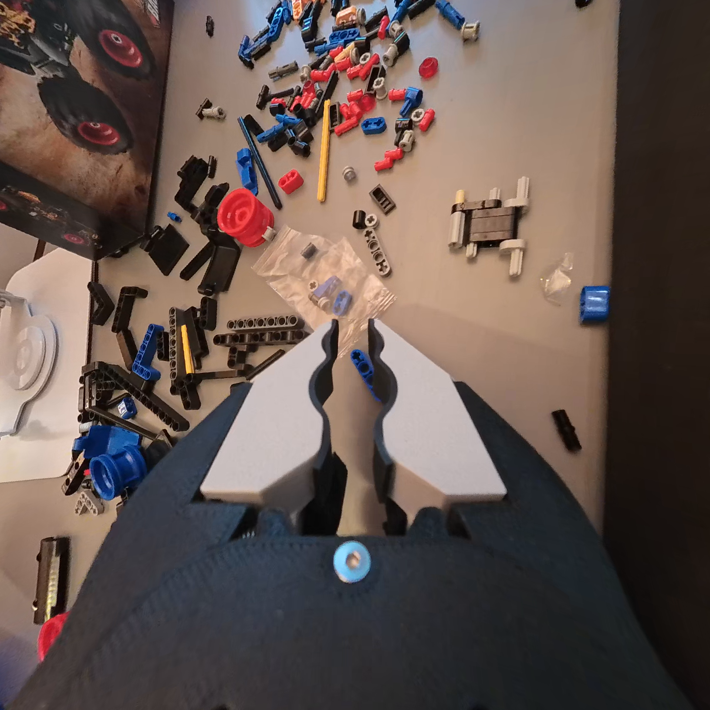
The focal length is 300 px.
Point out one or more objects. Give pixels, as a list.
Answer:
- clear bag (326, 276)

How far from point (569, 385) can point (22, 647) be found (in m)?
0.44

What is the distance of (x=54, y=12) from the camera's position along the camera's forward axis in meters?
0.20

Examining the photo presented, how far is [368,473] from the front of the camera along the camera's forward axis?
15.4 cm

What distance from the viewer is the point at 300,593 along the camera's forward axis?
0.150ft

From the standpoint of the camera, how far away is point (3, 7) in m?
0.18

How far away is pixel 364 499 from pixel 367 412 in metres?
0.04

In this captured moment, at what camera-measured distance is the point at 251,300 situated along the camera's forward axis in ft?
0.67

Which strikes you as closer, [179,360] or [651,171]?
[651,171]

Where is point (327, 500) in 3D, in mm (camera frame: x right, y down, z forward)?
(-14, 76, 156)

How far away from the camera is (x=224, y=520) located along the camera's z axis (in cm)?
5.9

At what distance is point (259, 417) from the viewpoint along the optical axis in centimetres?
8.1

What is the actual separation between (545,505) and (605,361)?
9.4cm

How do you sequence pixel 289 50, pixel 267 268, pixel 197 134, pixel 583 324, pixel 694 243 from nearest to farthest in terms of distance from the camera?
1. pixel 694 243
2. pixel 583 324
3. pixel 267 268
4. pixel 289 50
5. pixel 197 134

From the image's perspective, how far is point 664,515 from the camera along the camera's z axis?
9.7 cm

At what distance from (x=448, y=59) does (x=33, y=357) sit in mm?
410

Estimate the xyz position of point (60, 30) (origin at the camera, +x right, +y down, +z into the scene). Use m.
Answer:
(-0.204, -0.225, 0.207)

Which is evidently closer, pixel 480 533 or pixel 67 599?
pixel 480 533
